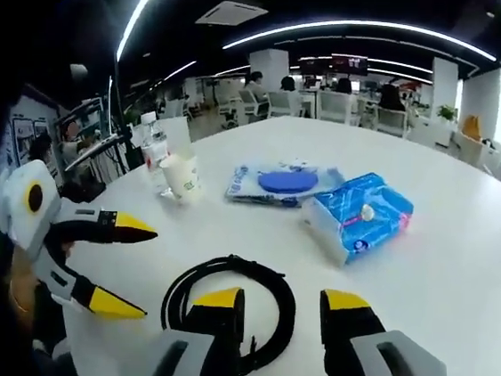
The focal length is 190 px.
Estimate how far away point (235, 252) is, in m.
0.235
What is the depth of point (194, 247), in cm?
24.2
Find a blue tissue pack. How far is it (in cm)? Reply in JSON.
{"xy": [351, 217], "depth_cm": 20.3}
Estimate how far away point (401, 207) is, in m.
0.221
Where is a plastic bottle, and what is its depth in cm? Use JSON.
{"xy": [156, 151], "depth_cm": 29.9}
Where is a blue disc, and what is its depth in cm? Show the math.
Position in the image: (278, 182)
Edges: (259, 183), (317, 182)
Size in the image = √((317 - 259)² + (183 - 182)²) = 58 px
True size ≈ 10.6 cm
Distance from the camera = focal length · true size / size in the image = 190 · 10.6 / 58 = 34.7 cm
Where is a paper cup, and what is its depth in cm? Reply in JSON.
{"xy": [179, 168], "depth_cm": 28.3}
